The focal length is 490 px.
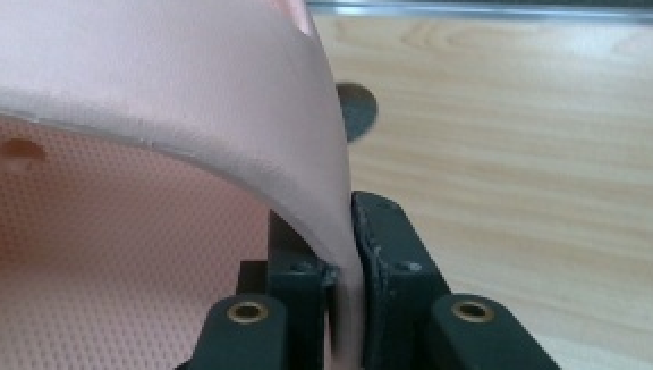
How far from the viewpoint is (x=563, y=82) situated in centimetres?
29.4

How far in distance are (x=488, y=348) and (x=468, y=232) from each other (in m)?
0.205

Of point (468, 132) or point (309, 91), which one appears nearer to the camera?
point (309, 91)

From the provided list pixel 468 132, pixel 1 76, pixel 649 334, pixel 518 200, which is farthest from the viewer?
pixel 468 132

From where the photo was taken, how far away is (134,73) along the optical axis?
75mm

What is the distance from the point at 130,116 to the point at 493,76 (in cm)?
27.4

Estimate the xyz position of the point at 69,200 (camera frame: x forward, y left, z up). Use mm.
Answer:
(153, 83, -5)

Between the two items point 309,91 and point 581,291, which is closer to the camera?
point 309,91

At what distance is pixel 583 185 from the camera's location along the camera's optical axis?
0.857ft

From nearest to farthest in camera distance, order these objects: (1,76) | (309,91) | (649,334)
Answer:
(1,76) < (309,91) < (649,334)

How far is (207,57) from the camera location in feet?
0.278

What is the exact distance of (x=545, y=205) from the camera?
0.260 metres

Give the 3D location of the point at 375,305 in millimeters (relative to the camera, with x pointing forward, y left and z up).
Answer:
(79, -8, -19)

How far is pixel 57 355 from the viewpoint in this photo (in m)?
0.127

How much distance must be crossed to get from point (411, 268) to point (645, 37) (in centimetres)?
29.2

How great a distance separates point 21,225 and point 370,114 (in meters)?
0.219

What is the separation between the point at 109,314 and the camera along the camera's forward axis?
142 millimetres

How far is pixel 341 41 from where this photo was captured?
0.349 metres

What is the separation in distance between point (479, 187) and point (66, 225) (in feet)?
0.674

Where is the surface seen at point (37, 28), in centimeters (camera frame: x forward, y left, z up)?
(7.5, 4.5, 2.5)

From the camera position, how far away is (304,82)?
101 millimetres

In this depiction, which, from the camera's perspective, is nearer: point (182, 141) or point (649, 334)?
point (182, 141)

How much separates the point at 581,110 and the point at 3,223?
281 mm
